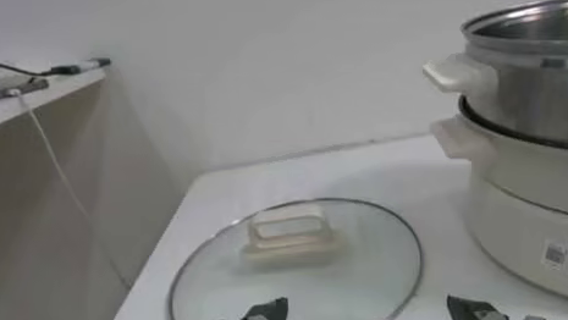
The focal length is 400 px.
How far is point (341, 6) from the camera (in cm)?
64.4
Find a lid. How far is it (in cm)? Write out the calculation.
Pixel: (324, 252)
Edges: (174, 279), (422, 264)
Size in the image = sqrt((422 - 174)**2 + (279 - 264)**2) = 248 px
Actual size ~ 28.4 cm
Depth = focal length * actual size / size in the image = 400 * 28.4 / 248 = 45.8 cm
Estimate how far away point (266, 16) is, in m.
0.645
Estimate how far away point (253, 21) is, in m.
0.648
